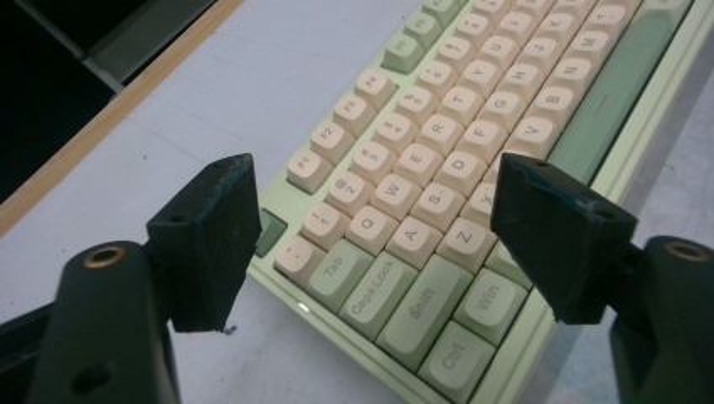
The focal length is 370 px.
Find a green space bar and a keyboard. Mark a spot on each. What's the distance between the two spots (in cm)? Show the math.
Green space bar: at (598, 120), depth ~ 14.8 cm
Keyboard: at (539, 79), depth ~ 17.0 cm
Offset in the image plane ~ 2.7 cm
Depth offset = 17.0 - 14.8 = 2.2 cm
Total distance = sqrt(offset in the image plane**2 + depth offset**2) = sqrt(2.7**2 + 2.2**2) = 3.5 cm
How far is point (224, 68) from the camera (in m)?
0.326
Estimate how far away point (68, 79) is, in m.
1.303
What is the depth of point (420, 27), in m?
0.201
